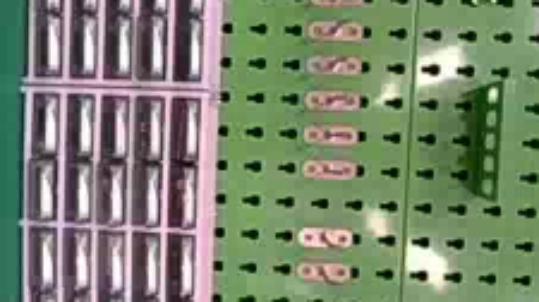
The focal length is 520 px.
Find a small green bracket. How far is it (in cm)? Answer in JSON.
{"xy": [485, 118], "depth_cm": 70.8}
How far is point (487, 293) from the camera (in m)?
0.744
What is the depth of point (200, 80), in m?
0.600
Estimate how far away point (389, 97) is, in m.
0.740
